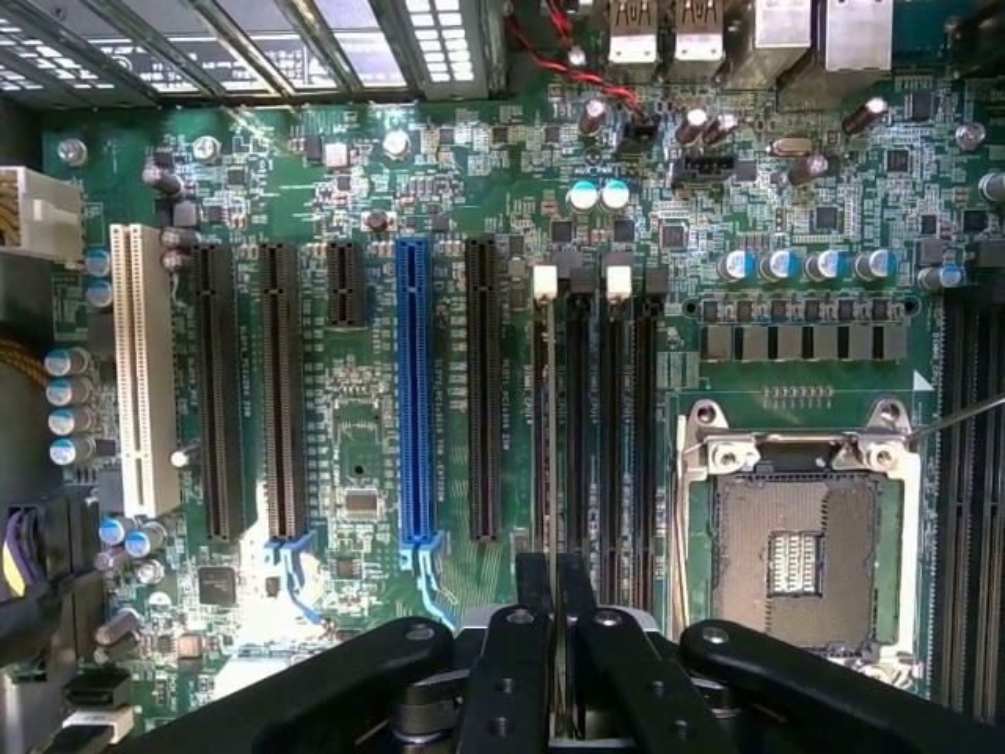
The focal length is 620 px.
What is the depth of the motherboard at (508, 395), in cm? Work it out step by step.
Real size ≈ 26.7 cm
Opposite edges: (72, 415), (940, 376)
Size in the image = √((940 - 72)² + (415 - 376)²) = 869 px
Distance = focal length × real size / size in the image = 620 × 26.7 / 869 = 19.0 cm
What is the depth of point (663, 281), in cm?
16.8
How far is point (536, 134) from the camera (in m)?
0.18
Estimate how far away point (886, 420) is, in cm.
18.7
